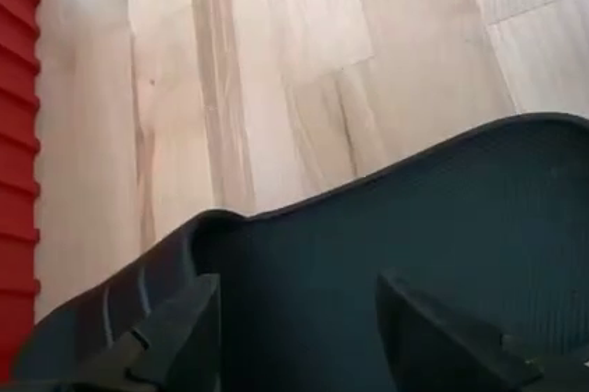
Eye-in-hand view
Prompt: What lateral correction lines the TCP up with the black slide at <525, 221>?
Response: right by 8.7 centimetres

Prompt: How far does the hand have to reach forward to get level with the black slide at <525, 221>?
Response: ~5.5 centimetres

